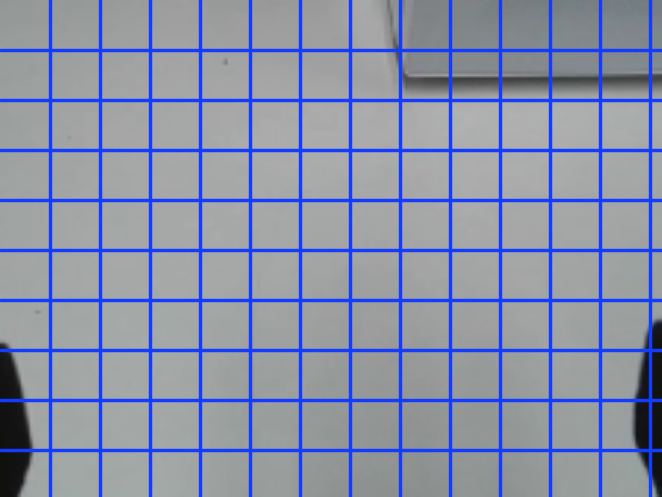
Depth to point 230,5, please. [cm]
61.3 cm
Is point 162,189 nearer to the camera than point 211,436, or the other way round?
Point 211,436
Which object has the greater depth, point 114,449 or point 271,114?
Point 271,114
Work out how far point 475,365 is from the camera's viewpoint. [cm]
41.3 cm
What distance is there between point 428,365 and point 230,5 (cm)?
34.9 cm
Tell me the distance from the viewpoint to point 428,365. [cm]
41.2 cm
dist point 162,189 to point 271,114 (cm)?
9.7 cm
